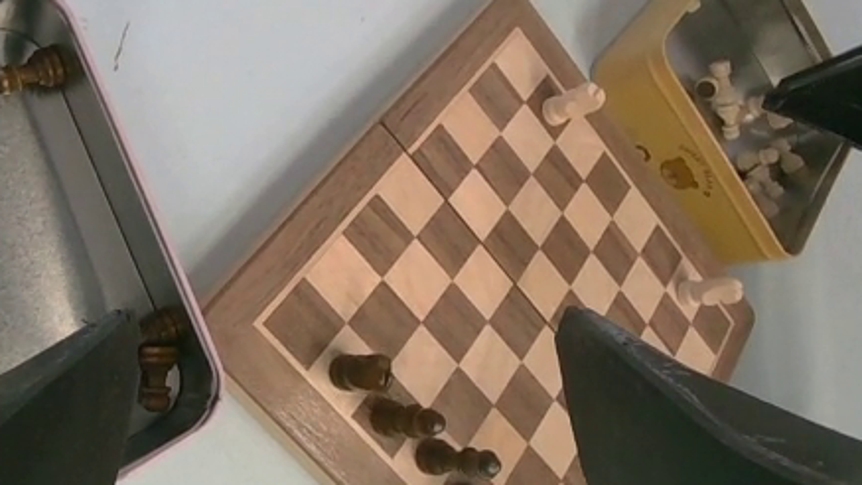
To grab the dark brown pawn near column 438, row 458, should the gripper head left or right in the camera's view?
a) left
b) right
b
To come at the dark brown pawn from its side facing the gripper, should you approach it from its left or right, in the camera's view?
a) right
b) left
b
